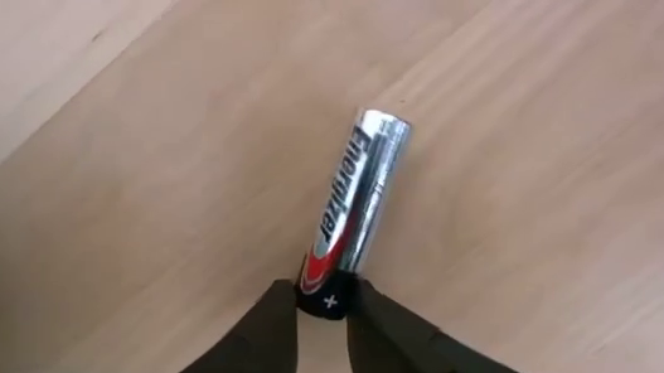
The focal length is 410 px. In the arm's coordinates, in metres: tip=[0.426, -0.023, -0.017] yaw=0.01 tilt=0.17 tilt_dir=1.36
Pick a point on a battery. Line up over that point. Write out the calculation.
Battery: at (381, 131)
Going straight down, the gripper lands at: (323, 302)
Gap right in the image ≈ 0.008 m
Gap up in the image ≈ 0.043 m
Image right, in the arm's axes = (cos(yaw), sin(yaw)) = (cos(0.01), sin(0.01)) = (1.000, 0.010)
Image up, in the arm's axes = (-sin(yaw), cos(yaw)) = (-0.010, 1.000)
Move = gap right × image right + gap up × image up = 0.008 × (1.000, 0.010) + 0.043 × (-0.010, 1.000) = (0.008, 0.043) m
New position = tip + move = (0.426, -0.023) + (0.008, 0.043) = (0.434, 0.020) m
Length of the move = √(0.008² + 0.043²) = 0.044 m
Lined up before moving (within 0.02 m)? 0.044 ≥ 0.02, so no
